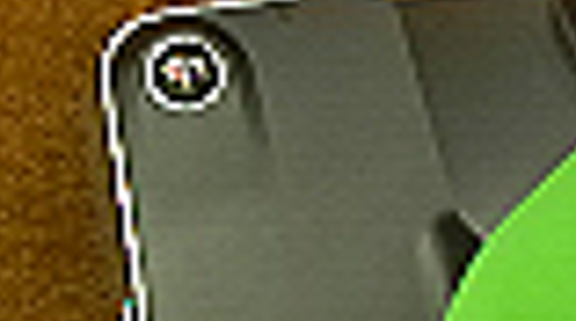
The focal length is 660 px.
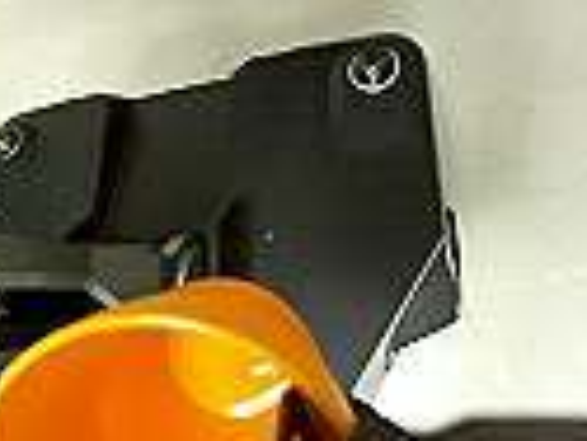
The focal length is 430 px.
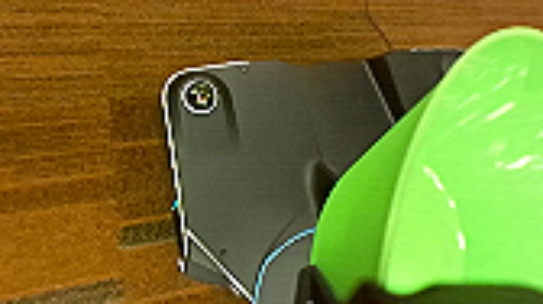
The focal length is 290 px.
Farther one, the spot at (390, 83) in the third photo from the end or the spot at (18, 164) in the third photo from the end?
I'd go with the spot at (18, 164) in the third photo from the end.
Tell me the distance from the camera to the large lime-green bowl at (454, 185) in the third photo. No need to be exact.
I'd estimate 0.17 m.
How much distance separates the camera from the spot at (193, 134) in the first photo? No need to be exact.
Around 0.45 m.
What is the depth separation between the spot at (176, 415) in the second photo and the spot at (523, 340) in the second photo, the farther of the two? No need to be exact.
0.49 m.
